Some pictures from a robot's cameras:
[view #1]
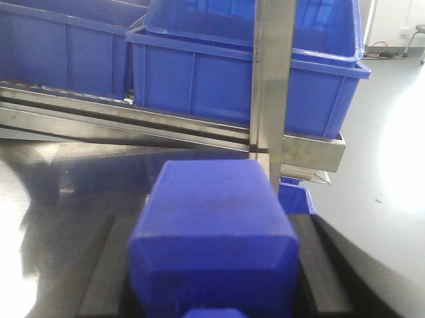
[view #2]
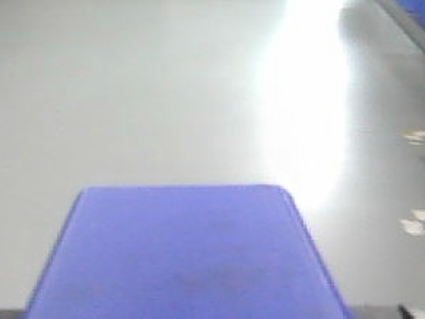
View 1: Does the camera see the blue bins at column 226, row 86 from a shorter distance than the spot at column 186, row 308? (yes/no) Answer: No
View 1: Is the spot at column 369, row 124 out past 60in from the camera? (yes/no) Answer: Yes
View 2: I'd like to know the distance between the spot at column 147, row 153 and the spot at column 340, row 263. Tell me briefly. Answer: Just about 29.7in.
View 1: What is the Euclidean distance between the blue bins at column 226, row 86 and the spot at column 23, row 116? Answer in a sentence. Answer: I'd say 16.3in.
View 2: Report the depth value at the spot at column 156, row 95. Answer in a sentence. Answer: It's about 104.2in away.
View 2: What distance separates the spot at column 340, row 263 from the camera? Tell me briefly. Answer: Around 69.3in.
